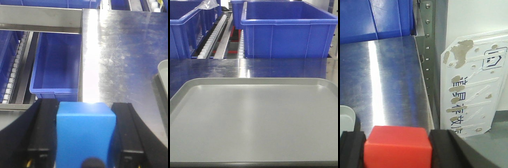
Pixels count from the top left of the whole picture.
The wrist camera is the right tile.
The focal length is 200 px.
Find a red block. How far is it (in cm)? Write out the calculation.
Pixel: (397, 147)
Opposite edges: (363, 159), (431, 159)
Size in the image = 431 - 363 = 68 px
Real size ~ 3.3 cm
Depth = focal length * real size / size in the image = 200 * 3.3 / 68 = 9.7 cm
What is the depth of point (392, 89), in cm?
39.5
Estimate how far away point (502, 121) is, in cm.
117.6
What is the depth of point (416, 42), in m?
0.509
